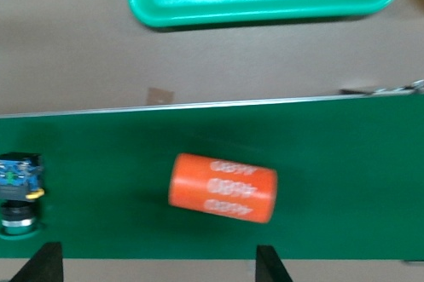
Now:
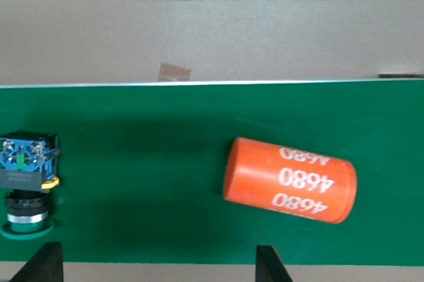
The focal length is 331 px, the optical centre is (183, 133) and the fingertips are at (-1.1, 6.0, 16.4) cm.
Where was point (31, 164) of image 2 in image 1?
[18, 179]
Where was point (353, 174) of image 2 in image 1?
[275, 181]
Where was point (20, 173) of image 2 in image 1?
[9, 186]
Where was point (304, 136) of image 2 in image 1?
[245, 149]
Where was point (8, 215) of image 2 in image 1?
[2, 220]
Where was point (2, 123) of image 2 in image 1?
out of view
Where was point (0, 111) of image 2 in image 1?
out of view
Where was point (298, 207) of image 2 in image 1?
[228, 210]
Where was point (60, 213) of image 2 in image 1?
[46, 218]
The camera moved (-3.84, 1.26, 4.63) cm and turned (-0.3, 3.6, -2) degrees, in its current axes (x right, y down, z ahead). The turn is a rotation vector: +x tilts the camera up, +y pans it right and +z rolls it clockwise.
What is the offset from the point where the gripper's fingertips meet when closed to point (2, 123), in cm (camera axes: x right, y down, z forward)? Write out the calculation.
In image 1: out of view, so can't triangulate
Depth ≈ 25.8 cm
Right of the camera = (x − centre x) × depth / focal length = (2 − 183) × 25.8 / 331 = -14.1 cm
Down from the camera = (y − centre y) × depth / focal length = (123 − 133) × 25.8 / 331 = -0.8 cm
From the fingertips = (right, down, depth) − fingertips = (-14.1, -0.8, 25.8) − (-1.1, 6.0, 16.4) = (-13.0, -6.8, 9.4) cm
Would closing now pinch that exact spot? no
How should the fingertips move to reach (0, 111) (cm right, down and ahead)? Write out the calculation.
In image 1: out of view, so can't triangulate
Depth ≈ 25.6 cm
Right of the camera = (x − centre x) × depth / focal length = (0 − 183) × 25.6 / 331 = -14.2 cm
Down from the camera = (y − centre y) × depth / focal length = (111 − 133) × 25.6 / 331 = -1.7 cm
From the fingertips = (right, down, depth) − fingertips = (-14.2, -1.7, 25.6) − (-1.1, 6.0, 16.4) = (-13.1, -7.7, 9.2) cm
Would closing now pinch that exact spot? no
